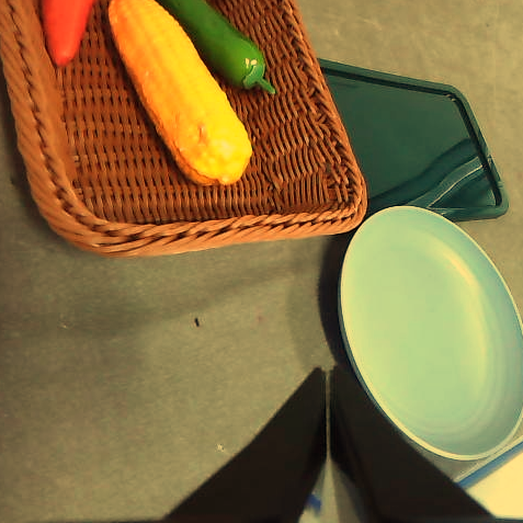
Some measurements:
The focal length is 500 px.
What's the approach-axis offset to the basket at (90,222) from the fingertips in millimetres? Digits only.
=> 111
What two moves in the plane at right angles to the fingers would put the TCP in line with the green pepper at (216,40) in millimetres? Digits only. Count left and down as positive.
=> 79, -93
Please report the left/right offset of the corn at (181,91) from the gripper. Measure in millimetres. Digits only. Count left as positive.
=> 87
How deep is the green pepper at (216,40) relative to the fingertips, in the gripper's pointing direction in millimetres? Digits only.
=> 275
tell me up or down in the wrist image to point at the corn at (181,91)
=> up
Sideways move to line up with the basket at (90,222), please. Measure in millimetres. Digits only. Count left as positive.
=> 108
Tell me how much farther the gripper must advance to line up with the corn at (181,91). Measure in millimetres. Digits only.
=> 204
